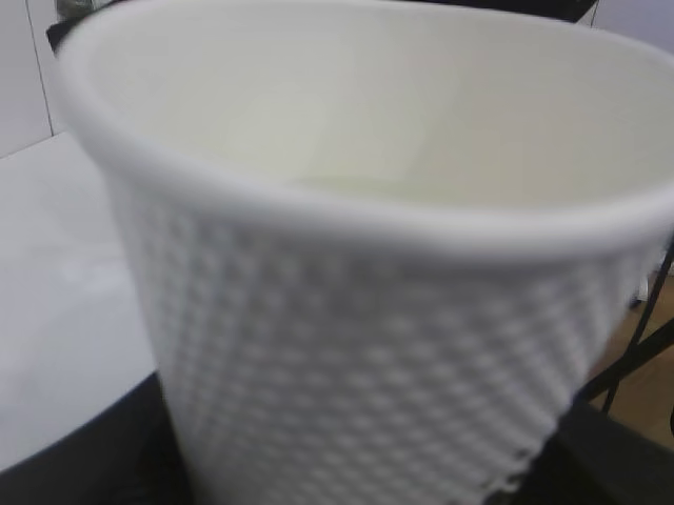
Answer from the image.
### Which is closer to the camera if you compare point [35, 241] and point [4, 368]? Tell me briefly.
In the comparison between point [35, 241] and point [4, 368], the closer to the camera is point [4, 368].

### Which is closer to the camera if you compare point [74, 479] and point [19, 195]? Tell me briefly.
In the comparison between point [74, 479] and point [19, 195], the closer to the camera is point [74, 479].

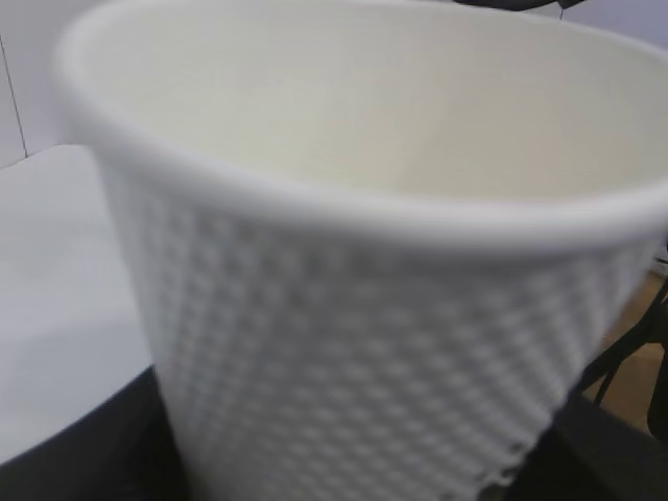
### Which is closer to the camera if you compare point [102, 342] and point [19, 102]? Tell me briefly.
In the comparison between point [102, 342] and point [19, 102], the closer to the camera is point [102, 342].

### Which is closer to the camera if you compare point [50, 220] and point [27, 82]? Tell me briefly.
In the comparison between point [50, 220] and point [27, 82], the closer to the camera is point [50, 220].

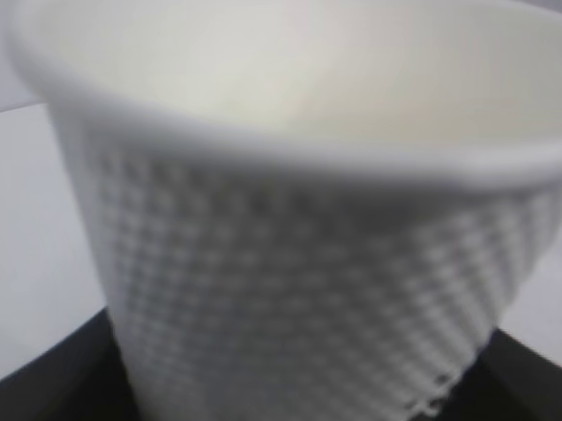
### Which is closer to the camera if you compare point [45, 121] and point [11, 223]? Tell me briefly.
In the comparison between point [45, 121] and point [11, 223], the closer to the camera is point [11, 223].

### Which is closer to the camera if you compare point [0, 76] and point [79, 243]? Tell me briefly.
In the comparison between point [0, 76] and point [79, 243], the closer to the camera is point [79, 243].

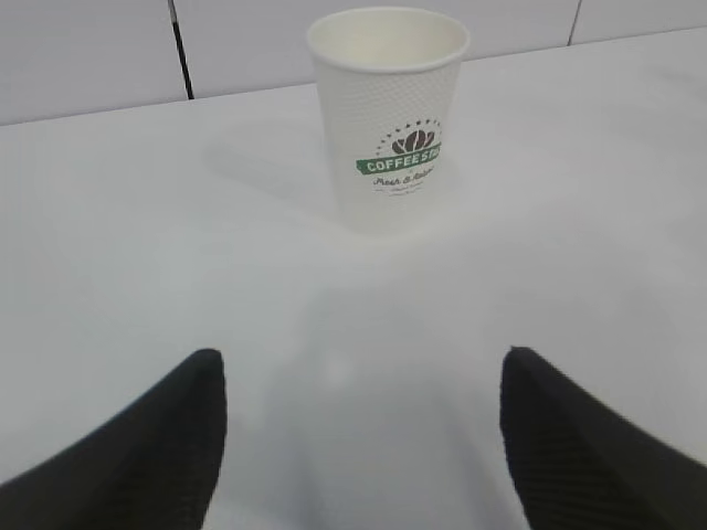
### Which is closer to the camera if you compare point [147, 348] and point [150, 116]? Tell me briefly.
In the comparison between point [147, 348] and point [150, 116], the closer to the camera is point [147, 348].

### Which is closer to the camera if you compare point [479, 97] and point [64, 496]? Tell me briefly.
In the comparison between point [479, 97] and point [64, 496], the closer to the camera is point [64, 496].

